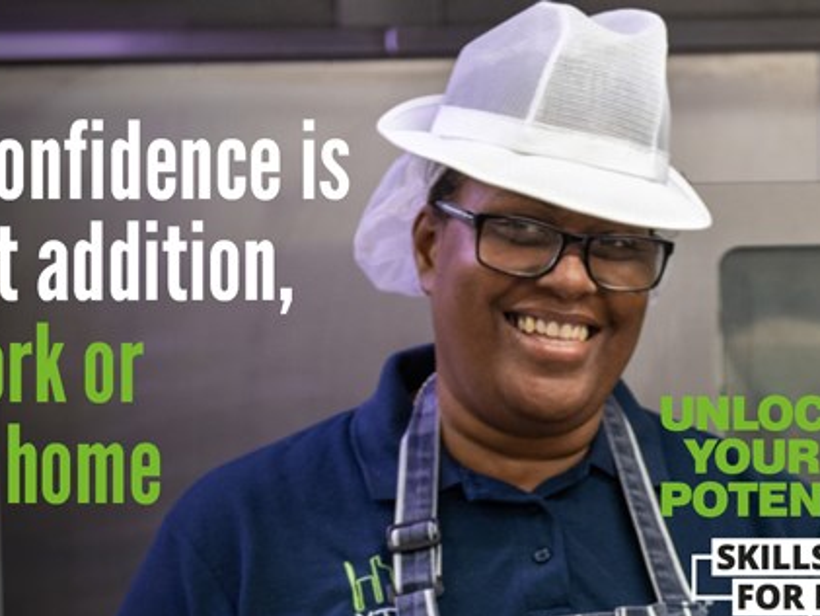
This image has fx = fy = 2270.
Camera-to-polo shirt collar range?
a. 2.74 metres
b. 0.70 metres
c. 1.38 metres
-> c
Compute the real length of the black-framed glasses.
a. 0.04 metres
b. 0.14 metres
c. 0.28 metres
d. 0.07 metres
-> b
Estimate the camera's range to the hat brim.
a. 1.30 metres
b. 2.34 metres
-> a
Distance of the apron shoulder strap near (645, 509) from the lens?
a. 2.09 metres
b. 1.38 metres
c. 3.15 metres
-> b
How much distance separates the camera from the black-framed glasses?
a. 0.70 metres
b. 1.31 metres
-> b
